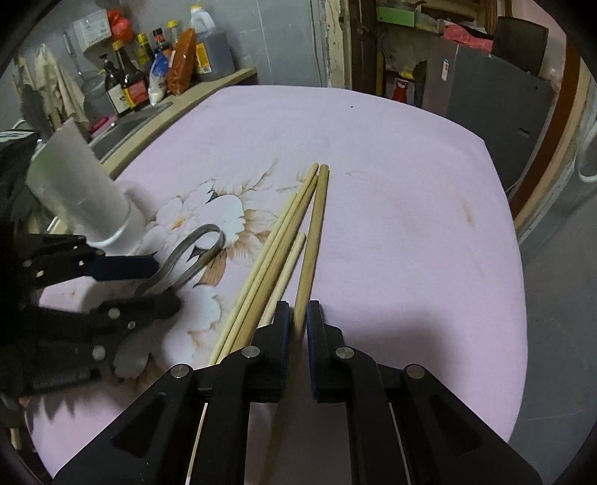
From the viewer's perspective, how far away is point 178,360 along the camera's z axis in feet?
0.385

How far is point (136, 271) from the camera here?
5.50 inches

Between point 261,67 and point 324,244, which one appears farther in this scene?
point 261,67

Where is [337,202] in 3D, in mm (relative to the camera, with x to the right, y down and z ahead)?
(31, -35, 166)

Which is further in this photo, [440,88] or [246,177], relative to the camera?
[440,88]

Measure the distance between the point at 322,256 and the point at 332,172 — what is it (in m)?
0.081

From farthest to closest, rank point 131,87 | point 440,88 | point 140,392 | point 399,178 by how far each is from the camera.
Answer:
point 440,88 → point 131,87 → point 399,178 → point 140,392

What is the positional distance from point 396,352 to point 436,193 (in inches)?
5.16

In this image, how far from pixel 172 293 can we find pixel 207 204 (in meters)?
0.082

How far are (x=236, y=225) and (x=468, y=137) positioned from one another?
30.9 cm

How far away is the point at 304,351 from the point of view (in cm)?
11.3

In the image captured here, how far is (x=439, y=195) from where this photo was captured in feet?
0.521

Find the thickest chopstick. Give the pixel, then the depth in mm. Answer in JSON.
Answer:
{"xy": [313, 238], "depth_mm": 149}

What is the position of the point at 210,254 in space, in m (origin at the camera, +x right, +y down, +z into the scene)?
(-0.061, 0.004, 0.155)

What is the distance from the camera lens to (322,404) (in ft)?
0.318

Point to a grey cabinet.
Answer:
(496, 97)

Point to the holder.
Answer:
(89, 194)

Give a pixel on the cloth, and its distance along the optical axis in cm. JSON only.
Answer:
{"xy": [410, 224], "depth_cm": 14.8}

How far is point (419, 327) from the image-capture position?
0.110 metres

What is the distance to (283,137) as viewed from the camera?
0.220 meters

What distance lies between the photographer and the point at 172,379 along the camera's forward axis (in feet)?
0.196
